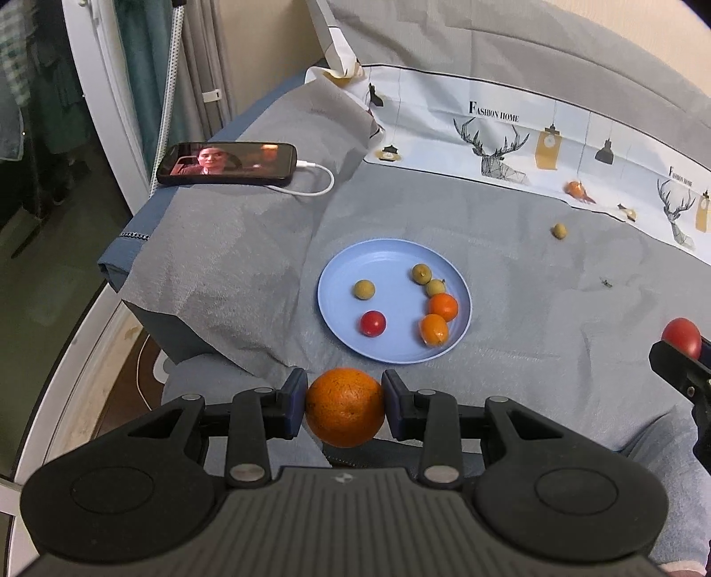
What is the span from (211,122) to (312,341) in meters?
0.73

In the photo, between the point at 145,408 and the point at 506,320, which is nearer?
the point at 506,320

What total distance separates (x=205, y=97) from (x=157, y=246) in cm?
66.7

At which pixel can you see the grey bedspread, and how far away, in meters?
(488, 283), 0.452 meters

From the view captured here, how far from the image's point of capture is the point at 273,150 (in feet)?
1.18

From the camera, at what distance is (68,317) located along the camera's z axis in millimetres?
763

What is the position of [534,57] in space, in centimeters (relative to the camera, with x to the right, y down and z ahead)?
(41.2, -52.8, 49.3)

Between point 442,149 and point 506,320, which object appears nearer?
point 506,320

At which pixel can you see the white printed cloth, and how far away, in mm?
(488,134), 636 mm

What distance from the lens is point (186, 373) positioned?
0.978 feet

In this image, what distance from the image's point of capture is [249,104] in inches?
36.97

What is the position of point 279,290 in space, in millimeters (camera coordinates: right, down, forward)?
(-67, -6, 324)

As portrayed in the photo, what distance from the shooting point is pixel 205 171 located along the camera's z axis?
0.32 m

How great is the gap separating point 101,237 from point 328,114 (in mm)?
899

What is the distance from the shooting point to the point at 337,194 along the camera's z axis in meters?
0.55

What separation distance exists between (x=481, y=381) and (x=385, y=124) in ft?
1.92

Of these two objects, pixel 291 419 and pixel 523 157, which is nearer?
pixel 291 419

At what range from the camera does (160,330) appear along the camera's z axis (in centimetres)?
30.6

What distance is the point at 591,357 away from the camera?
369 mm

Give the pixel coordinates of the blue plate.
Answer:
(342, 283)
